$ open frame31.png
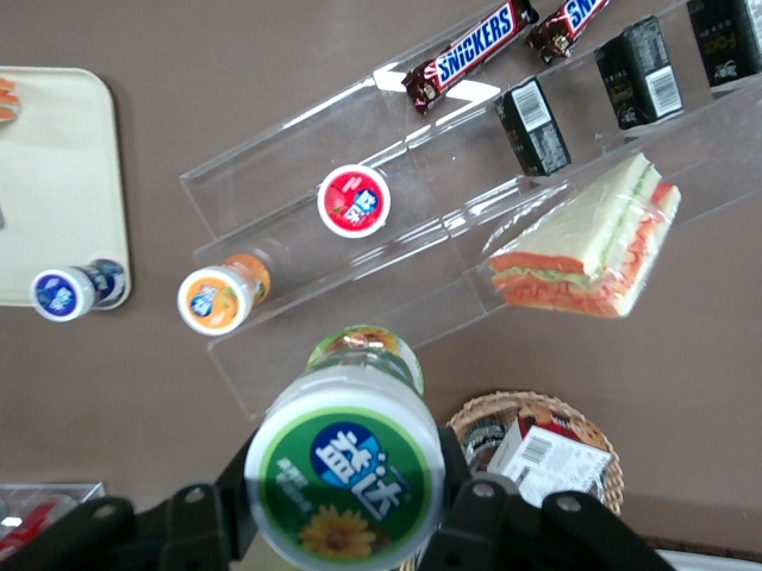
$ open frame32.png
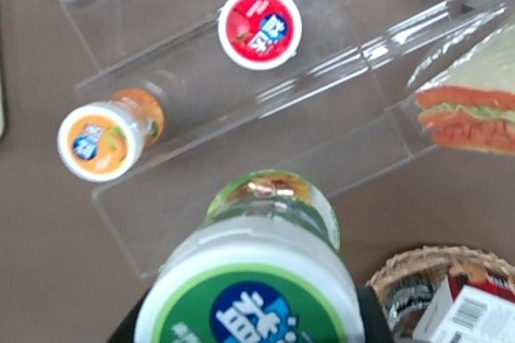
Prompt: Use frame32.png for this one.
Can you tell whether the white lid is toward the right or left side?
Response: left

